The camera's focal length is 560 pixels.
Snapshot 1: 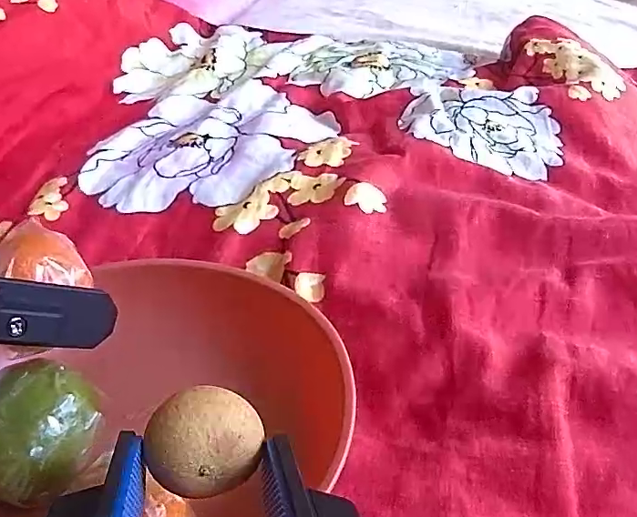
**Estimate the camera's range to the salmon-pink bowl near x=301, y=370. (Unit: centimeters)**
approximately 18.7 cm

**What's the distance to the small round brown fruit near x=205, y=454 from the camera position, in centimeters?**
approximately 10.7 cm

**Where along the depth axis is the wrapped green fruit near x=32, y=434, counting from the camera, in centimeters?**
approximately 15.4 cm

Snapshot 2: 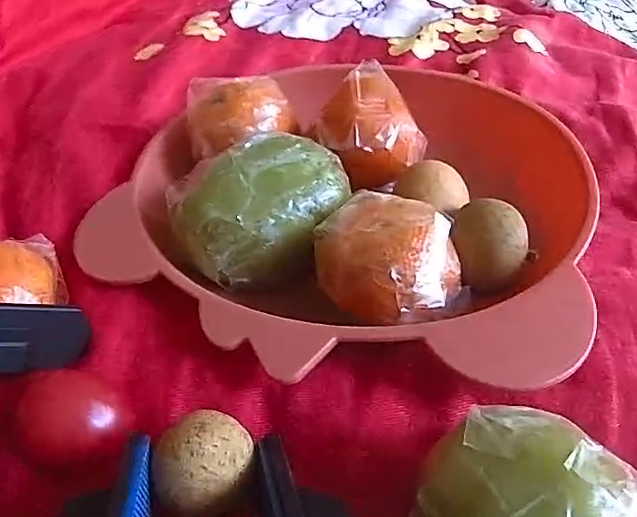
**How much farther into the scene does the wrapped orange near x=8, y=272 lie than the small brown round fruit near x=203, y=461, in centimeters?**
approximately 3.7 cm

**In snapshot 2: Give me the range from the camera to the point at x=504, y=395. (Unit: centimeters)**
approximately 12.7 cm

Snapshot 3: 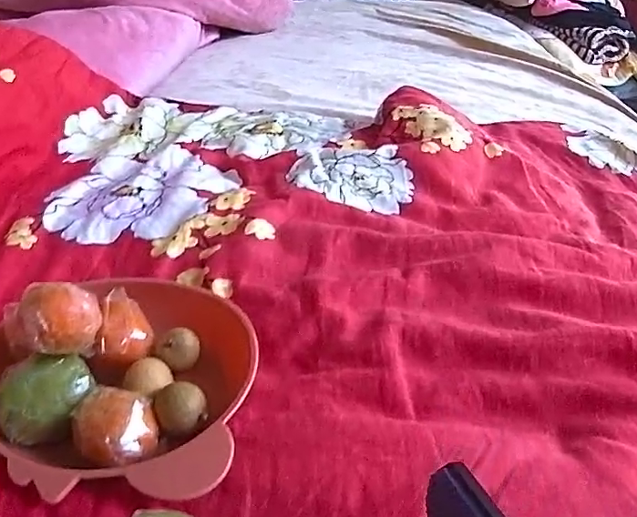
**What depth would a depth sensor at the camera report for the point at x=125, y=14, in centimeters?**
approximately 73.9 cm

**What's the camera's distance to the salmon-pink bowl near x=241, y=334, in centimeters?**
approximately 27.8 cm

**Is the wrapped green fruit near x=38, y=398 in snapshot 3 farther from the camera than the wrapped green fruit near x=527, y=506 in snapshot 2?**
yes

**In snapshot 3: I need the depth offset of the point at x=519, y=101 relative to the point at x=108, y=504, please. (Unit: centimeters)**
approximately 54.9 cm

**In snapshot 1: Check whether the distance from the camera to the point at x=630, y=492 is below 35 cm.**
yes

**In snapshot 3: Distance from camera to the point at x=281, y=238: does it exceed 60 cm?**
no

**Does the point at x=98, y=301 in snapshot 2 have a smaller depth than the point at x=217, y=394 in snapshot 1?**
no

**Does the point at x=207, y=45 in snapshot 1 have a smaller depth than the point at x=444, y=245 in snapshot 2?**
no

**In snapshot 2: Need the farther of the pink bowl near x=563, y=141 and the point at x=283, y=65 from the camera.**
the point at x=283, y=65

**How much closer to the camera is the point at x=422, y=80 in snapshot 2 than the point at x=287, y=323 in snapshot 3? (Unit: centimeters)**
9.0 cm

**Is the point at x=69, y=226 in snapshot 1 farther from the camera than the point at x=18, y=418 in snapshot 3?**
yes

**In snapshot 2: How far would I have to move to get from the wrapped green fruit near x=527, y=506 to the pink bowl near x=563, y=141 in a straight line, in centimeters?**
approximately 13.1 cm

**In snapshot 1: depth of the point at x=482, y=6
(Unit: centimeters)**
approximately 64.8 cm

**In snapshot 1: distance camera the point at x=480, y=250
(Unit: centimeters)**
approximately 23.8 cm

